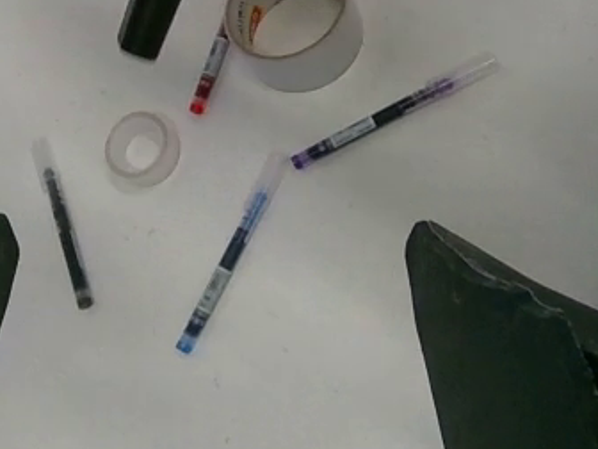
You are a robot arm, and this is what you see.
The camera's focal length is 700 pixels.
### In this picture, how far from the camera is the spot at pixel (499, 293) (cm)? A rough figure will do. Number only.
11

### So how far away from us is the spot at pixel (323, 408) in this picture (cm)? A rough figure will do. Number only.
41

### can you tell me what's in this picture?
a few pens with different coloured ends and two rolls that look like tape are spread out on a pale surface, with dark gripper parts at the edges.

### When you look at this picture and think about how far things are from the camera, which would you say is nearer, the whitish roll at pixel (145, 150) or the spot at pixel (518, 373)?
spot at pixel (518, 373)

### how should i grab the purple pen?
grip it gently across the middle of its barrel so it doesn't roll or slip.

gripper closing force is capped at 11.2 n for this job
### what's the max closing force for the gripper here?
it's capped at 11.2 n.

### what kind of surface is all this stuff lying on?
it's a plain, whitish flat surface.

